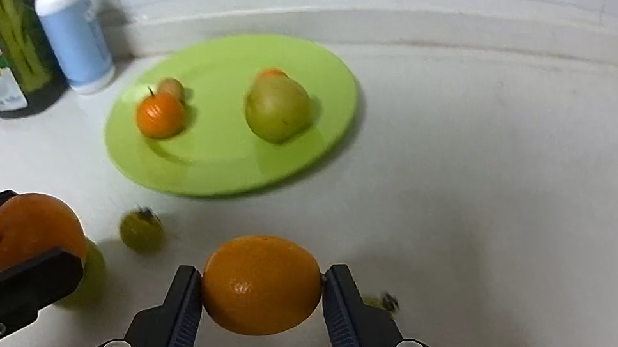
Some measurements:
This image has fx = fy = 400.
| depth at the smooth orange (millimeters) | 108 |
| the smooth orange aperture needed (millimeters) | 35 |
